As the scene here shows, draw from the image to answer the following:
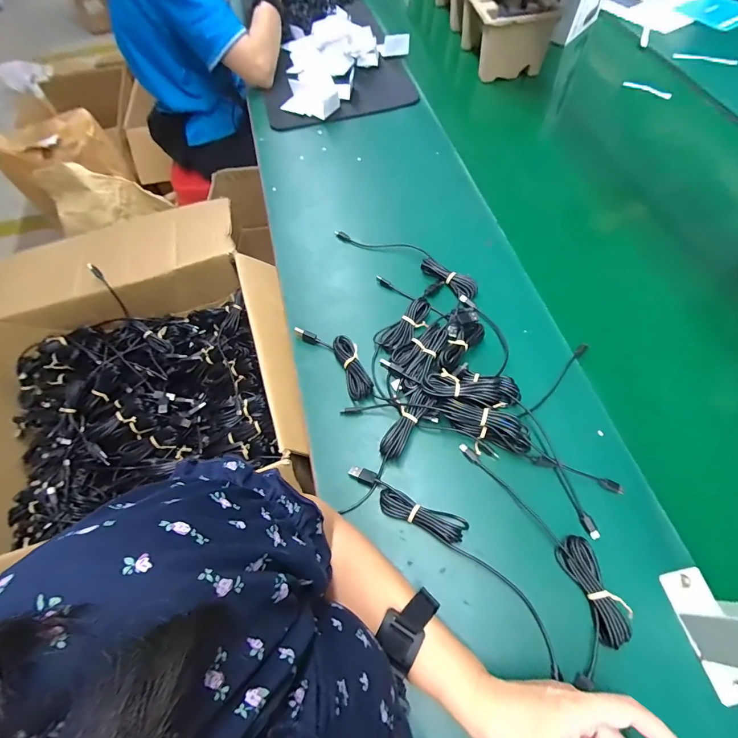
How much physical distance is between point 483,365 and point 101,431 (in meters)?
0.583

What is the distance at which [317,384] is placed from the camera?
1.631 ft

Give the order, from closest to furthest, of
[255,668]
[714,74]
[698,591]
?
[255,668]
[698,591]
[714,74]

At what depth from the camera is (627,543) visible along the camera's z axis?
0.398 metres

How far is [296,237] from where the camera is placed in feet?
2.000

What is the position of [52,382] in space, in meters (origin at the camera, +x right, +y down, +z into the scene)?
(-0.523, 0.023, 0.656)

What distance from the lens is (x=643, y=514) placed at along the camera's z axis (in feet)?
1.334

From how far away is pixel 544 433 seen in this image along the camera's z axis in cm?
45.3

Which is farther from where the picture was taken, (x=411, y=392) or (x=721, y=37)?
(x=721, y=37)

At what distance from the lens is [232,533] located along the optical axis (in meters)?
0.184

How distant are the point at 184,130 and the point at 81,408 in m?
0.762

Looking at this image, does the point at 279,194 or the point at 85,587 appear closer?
the point at 85,587

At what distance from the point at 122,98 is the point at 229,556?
1.975 m

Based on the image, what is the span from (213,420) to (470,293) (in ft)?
1.484

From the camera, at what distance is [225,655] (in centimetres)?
15.6

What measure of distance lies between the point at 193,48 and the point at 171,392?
70.8 cm

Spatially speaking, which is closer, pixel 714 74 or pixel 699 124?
pixel 714 74

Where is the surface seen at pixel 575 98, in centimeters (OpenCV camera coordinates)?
(52.2, -68.5, 100.4)

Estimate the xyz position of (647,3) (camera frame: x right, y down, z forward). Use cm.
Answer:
(64.2, -84.3, 91.6)

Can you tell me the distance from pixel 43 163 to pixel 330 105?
101.4cm

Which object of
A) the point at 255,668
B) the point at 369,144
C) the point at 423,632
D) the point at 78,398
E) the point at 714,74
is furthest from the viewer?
the point at 714,74

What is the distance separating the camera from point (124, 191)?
1170 mm

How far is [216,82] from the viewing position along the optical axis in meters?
0.887
